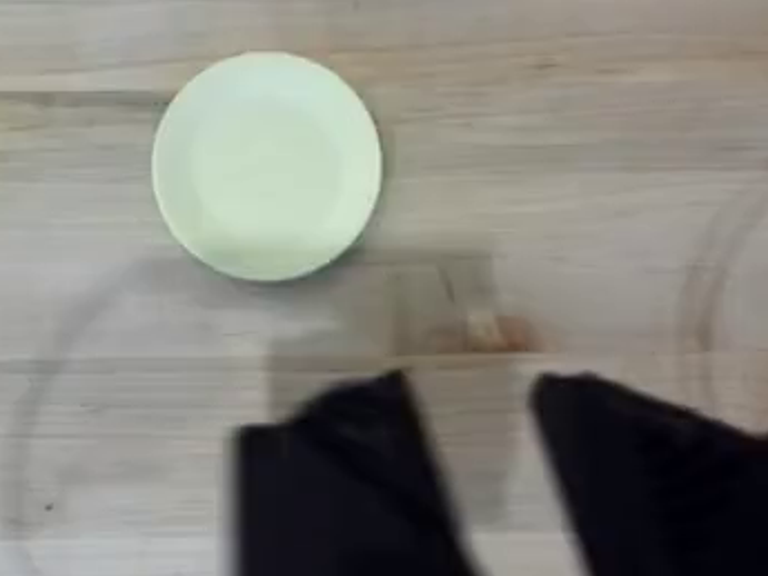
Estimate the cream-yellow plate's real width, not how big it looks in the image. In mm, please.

116mm

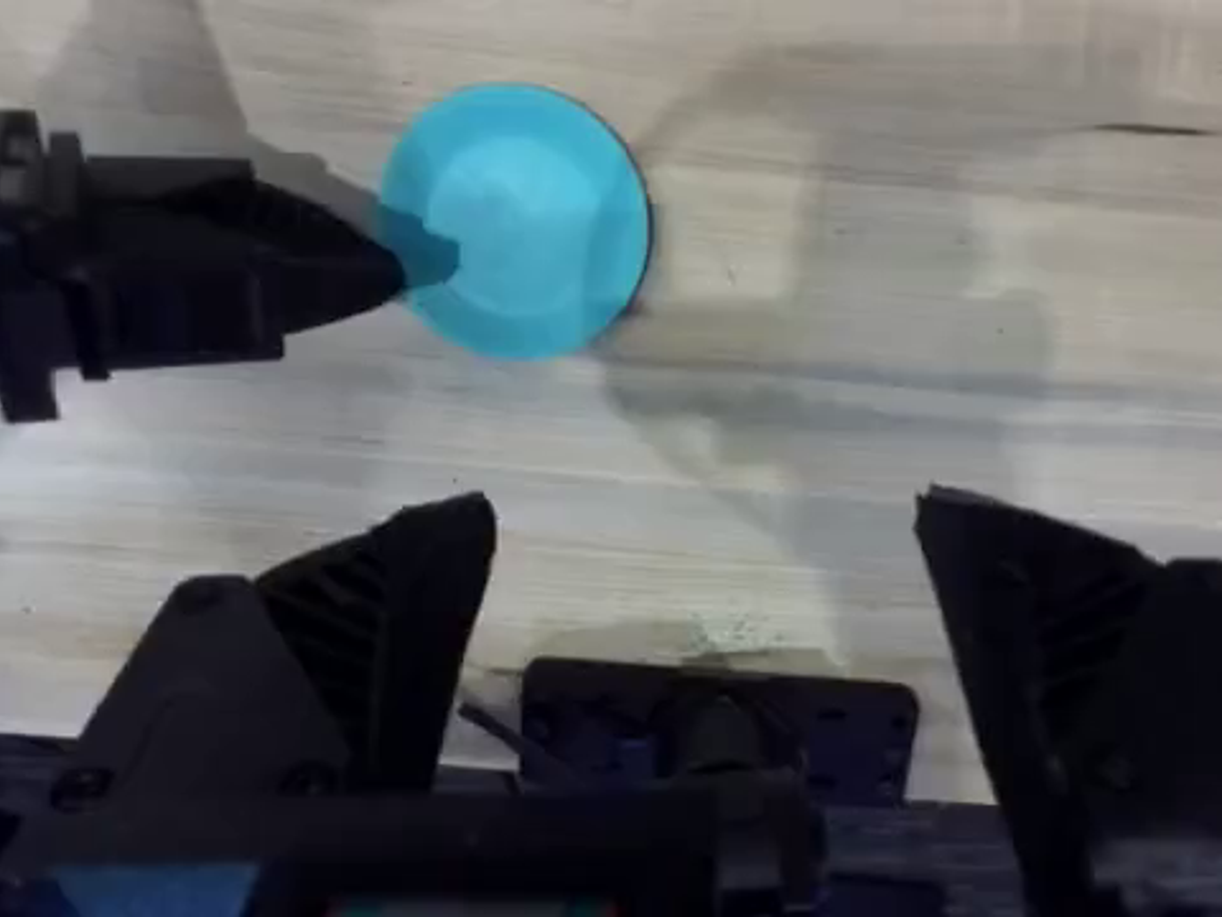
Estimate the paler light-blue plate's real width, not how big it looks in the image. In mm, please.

114mm

